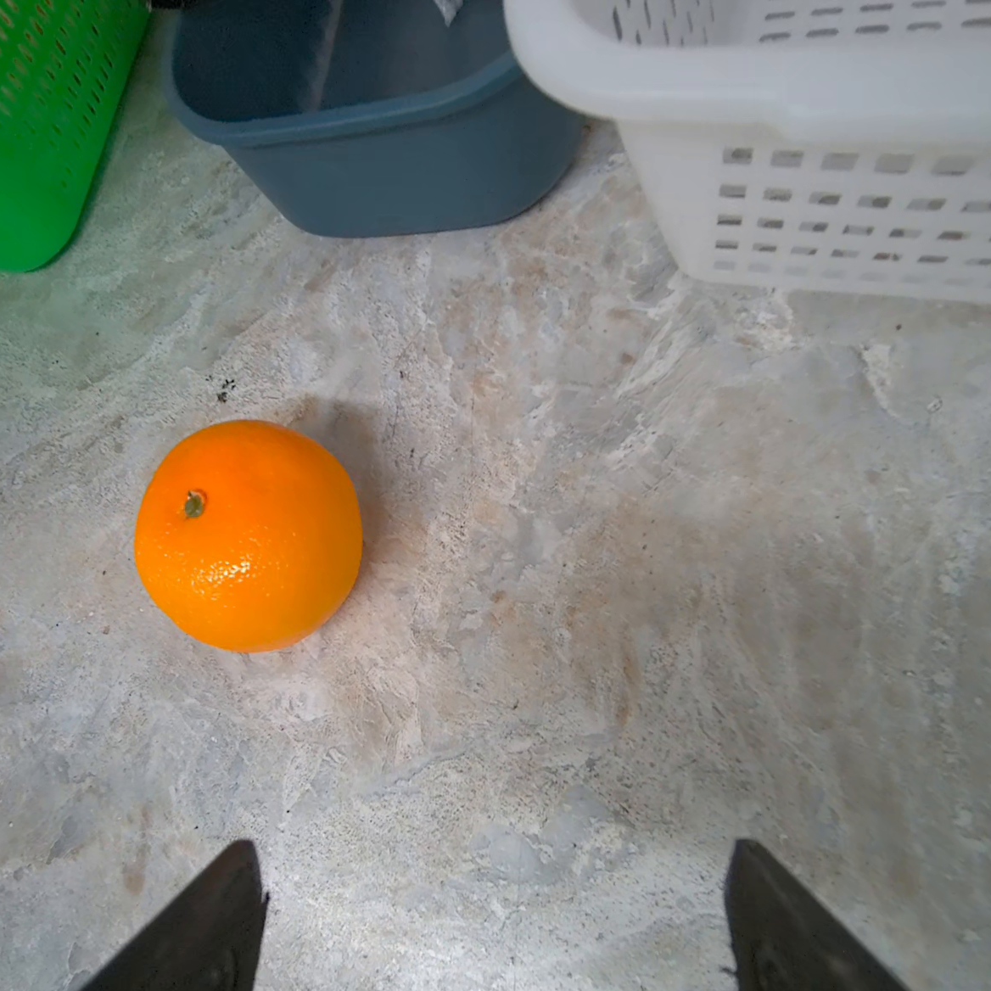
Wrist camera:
<question>the orange at column 248, row 549 how wide</question>
<answer>That'd be about 7.5 cm.</answer>
<question>Guess how far the white basket at column 965, row 150 is from the lens.</question>
<answer>9.6 cm.</answer>
